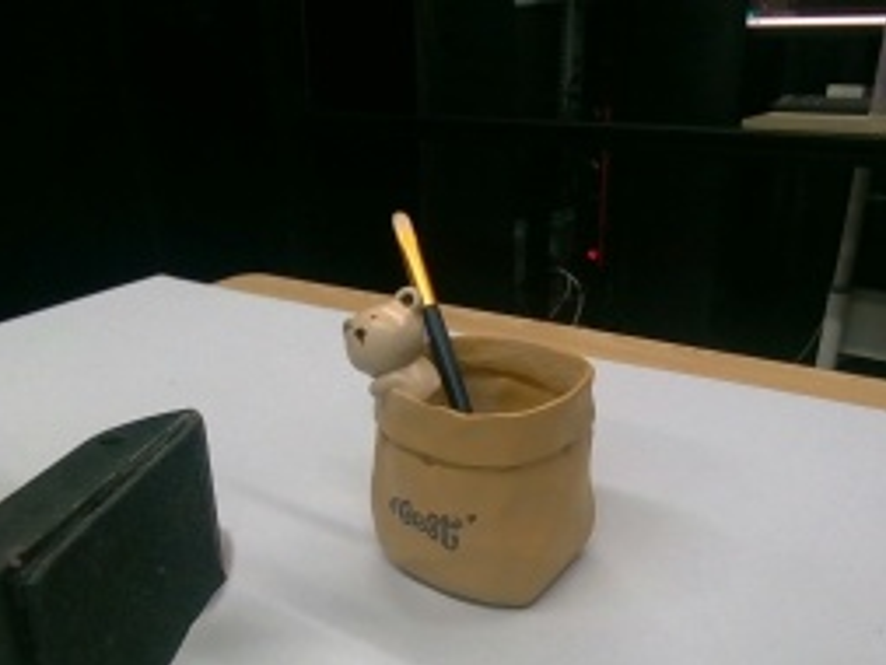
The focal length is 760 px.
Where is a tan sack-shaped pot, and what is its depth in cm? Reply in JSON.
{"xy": [481, 481], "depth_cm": 24.7}
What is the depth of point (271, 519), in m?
0.327
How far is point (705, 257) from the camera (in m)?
1.624
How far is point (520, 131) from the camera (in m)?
1.203
